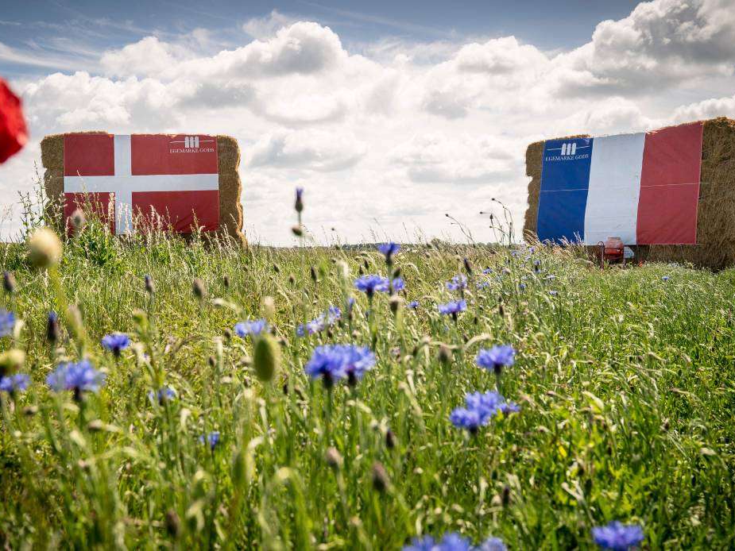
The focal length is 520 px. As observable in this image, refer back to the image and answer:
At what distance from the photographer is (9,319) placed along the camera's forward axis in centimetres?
107

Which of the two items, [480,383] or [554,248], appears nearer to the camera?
[480,383]

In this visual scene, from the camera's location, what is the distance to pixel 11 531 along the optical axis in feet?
3.94

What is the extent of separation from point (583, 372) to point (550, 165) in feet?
38.0

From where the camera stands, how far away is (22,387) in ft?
3.64

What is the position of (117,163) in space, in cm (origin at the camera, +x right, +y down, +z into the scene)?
(-546, -243, 1110)

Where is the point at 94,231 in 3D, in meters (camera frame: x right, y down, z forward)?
(-2.97, -0.48, 5.51)

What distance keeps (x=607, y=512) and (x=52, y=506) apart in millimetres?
1360

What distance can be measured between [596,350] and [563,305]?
1.46 ft

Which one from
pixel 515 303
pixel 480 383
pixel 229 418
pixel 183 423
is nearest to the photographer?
pixel 183 423

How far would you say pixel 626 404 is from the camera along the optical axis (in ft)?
5.65

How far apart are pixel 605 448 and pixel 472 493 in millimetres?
451

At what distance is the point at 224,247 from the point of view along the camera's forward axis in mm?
8452

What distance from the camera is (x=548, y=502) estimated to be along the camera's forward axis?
4.17 ft

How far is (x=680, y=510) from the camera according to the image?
1.36 meters

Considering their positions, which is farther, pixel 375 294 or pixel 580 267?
pixel 580 267

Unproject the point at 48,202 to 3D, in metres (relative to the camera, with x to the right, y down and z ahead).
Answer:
(-3.77, -0.87, 5.97)

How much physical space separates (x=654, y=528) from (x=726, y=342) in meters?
2.08

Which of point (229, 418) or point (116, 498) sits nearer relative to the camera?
point (116, 498)

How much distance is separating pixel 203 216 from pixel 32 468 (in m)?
10.4

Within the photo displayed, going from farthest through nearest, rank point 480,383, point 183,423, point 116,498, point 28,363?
point 28,363 → point 480,383 → point 183,423 → point 116,498

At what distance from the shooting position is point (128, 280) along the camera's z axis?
4.31m

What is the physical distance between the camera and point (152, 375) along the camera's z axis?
1196 millimetres
